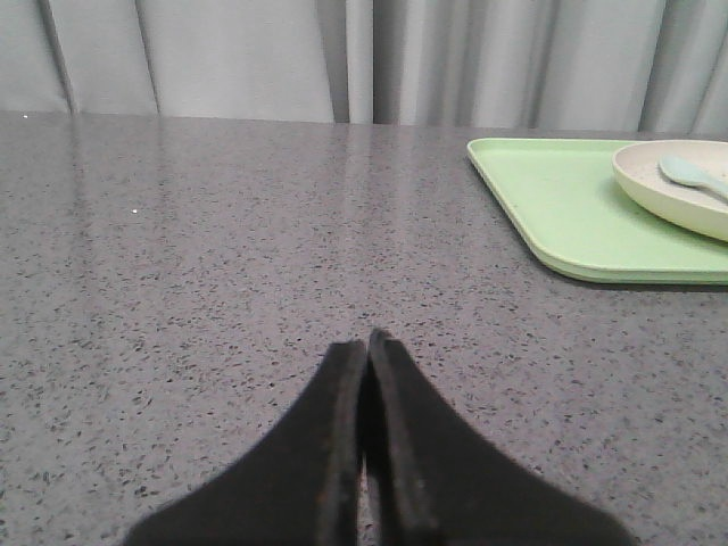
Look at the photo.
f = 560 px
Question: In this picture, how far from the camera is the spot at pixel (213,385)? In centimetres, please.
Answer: 22.5 cm.

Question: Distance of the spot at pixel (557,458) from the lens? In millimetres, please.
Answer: 197 mm.

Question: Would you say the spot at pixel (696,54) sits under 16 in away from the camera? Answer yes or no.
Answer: No.

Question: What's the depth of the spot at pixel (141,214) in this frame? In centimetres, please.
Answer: 37.9 cm.

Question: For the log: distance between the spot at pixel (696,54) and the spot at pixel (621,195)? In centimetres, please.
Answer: 29.5 cm.

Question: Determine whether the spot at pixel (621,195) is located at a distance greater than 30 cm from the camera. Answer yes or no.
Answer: Yes.

